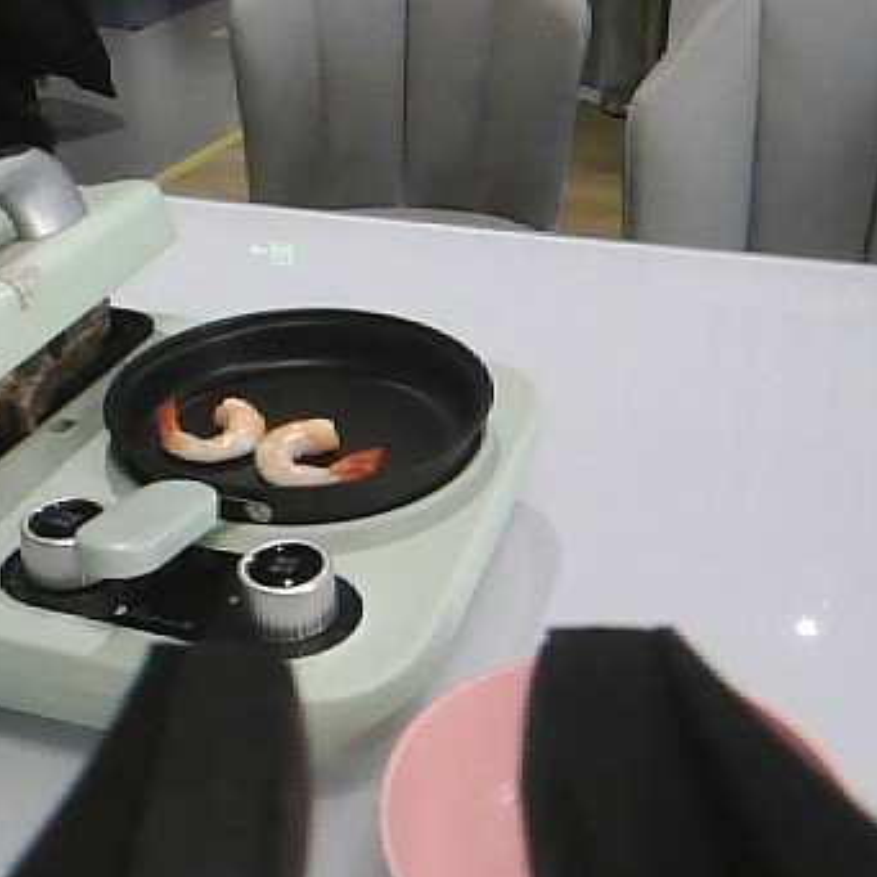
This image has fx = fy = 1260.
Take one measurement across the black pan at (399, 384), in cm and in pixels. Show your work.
True size ≈ 15.8 cm
Edge pixels: (106, 416), (484, 416)
Size in pixels = 484 − 106 = 378 px
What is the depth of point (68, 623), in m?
0.43
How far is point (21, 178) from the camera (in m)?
0.54
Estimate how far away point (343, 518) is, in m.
0.48
